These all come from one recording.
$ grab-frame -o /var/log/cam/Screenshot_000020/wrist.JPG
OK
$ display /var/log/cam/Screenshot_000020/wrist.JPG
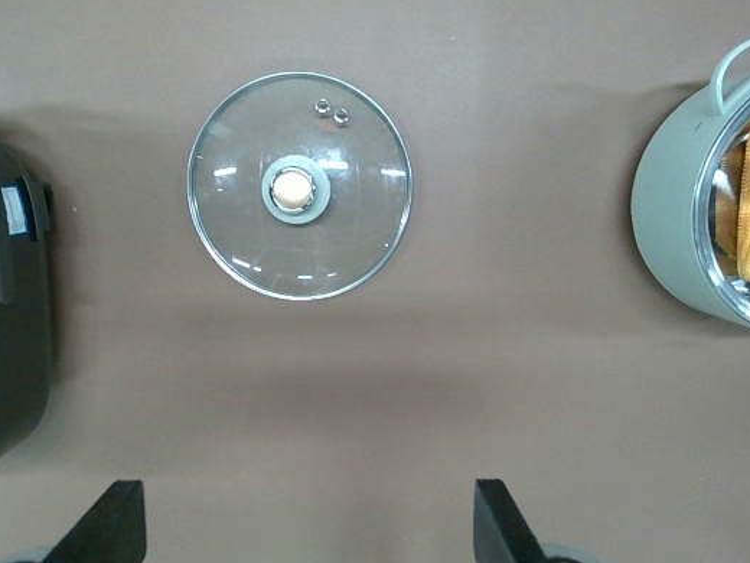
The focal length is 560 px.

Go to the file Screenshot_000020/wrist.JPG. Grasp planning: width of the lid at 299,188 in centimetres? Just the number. 24.0
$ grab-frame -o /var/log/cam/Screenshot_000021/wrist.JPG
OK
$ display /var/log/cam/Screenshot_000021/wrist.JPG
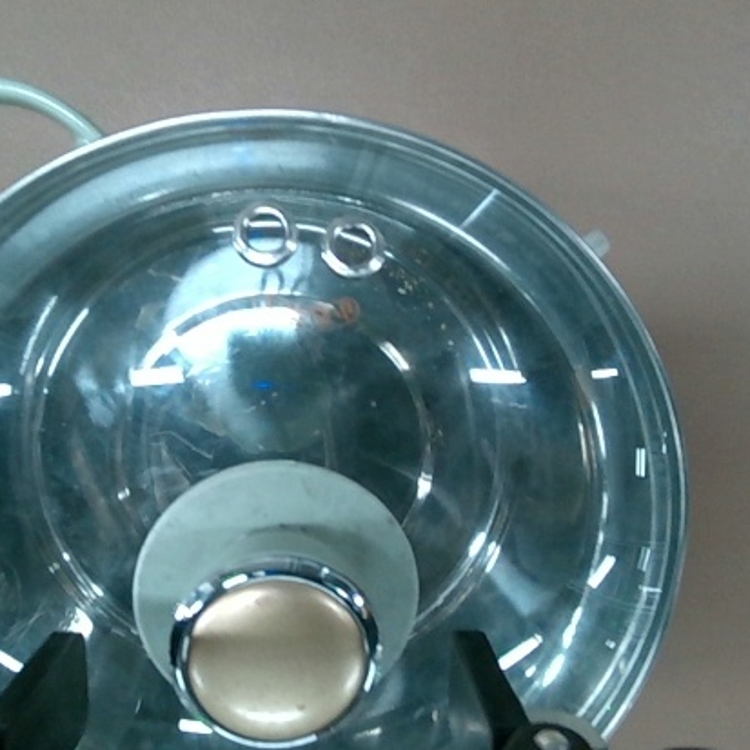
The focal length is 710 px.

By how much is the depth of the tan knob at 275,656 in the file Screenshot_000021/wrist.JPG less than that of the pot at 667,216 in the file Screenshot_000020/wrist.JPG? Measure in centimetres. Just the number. 36.5
